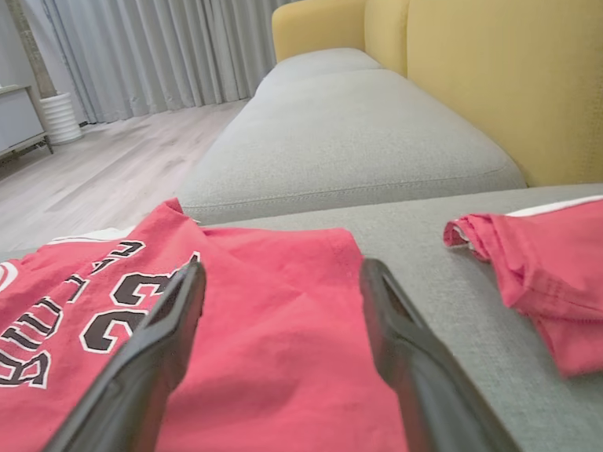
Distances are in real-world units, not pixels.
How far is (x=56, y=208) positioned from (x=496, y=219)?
1.862 m

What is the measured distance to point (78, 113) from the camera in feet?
11.770

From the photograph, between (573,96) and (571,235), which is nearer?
(571,235)

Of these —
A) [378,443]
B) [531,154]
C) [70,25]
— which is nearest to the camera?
[378,443]

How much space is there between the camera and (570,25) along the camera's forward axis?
0.492 meters

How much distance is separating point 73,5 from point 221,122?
1.835m

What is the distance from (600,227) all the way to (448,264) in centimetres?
9.3

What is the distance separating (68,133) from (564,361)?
3466 mm

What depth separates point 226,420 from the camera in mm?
179

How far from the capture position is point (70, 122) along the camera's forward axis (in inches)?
115.22

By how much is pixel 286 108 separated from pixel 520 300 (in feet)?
2.783

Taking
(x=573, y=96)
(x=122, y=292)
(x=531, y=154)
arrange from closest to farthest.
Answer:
(x=122, y=292) → (x=573, y=96) → (x=531, y=154)

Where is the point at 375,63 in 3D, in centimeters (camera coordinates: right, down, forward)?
(31.4, -69.3, 170.3)

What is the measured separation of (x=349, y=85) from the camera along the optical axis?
1150 millimetres

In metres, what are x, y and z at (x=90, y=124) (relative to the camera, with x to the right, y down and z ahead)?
(-2.008, -0.969, 3.608)

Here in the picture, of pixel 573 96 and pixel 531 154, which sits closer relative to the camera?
pixel 573 96

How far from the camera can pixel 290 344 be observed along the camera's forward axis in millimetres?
199

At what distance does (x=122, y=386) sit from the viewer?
68 millimetres

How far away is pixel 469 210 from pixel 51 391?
1.203 ft

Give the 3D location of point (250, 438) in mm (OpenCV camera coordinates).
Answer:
(-23, 96, 170)

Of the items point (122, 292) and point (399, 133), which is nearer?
point (122, 292)

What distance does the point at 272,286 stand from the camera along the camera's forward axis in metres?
0.247

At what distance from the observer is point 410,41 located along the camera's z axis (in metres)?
1.389
